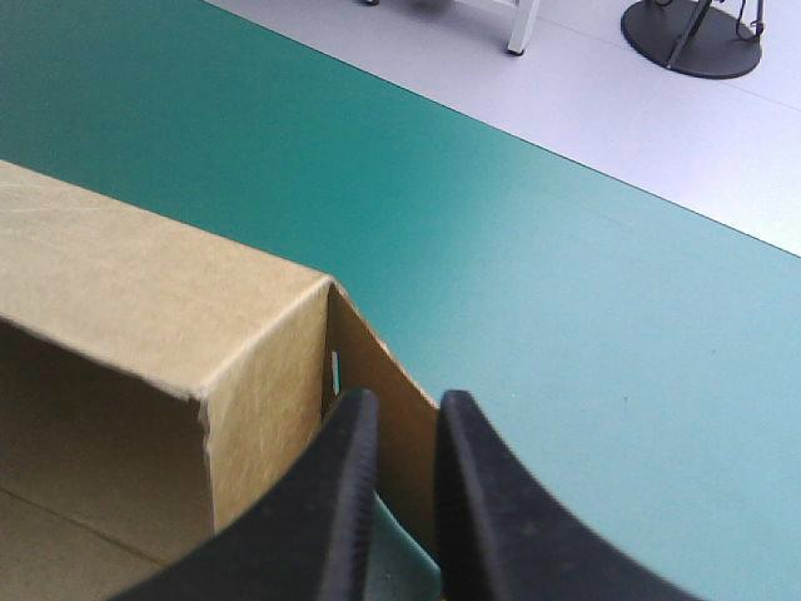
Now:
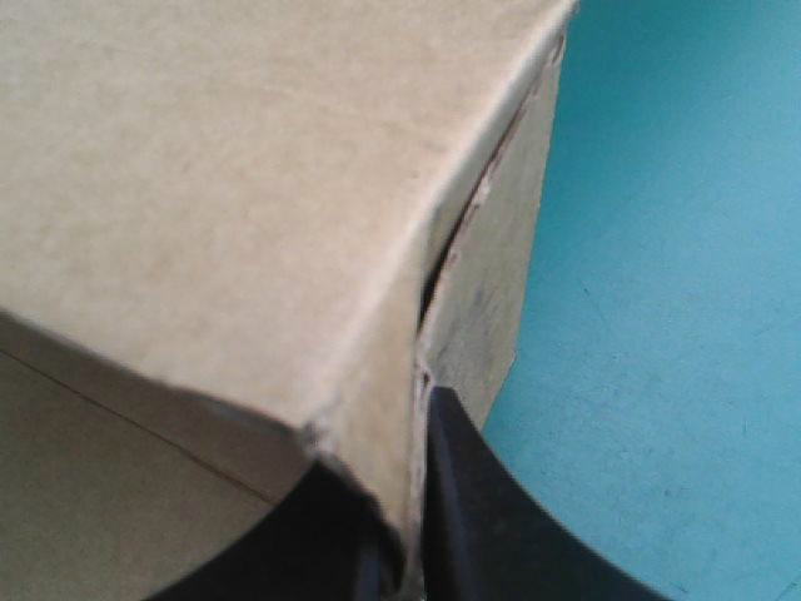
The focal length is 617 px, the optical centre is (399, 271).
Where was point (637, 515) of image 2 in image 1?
out of view
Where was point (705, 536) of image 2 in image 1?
out of view
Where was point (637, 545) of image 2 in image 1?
out of view
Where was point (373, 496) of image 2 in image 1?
on the gripper
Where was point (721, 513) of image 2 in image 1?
out of view
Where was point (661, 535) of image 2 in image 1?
out of view
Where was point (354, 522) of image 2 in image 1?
on the gripper
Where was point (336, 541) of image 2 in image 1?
on the gripper
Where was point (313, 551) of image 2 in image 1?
on the gripper
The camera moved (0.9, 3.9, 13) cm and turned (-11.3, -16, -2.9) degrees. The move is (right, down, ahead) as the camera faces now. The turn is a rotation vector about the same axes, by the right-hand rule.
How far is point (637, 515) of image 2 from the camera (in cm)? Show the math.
In image 1: out of view, so can't triangulate
Estimated depth: about 22.9 cm
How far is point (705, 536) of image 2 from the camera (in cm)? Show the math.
In image 1: out of view, so can't triangulate
Estimated depth: about 22.4 cm
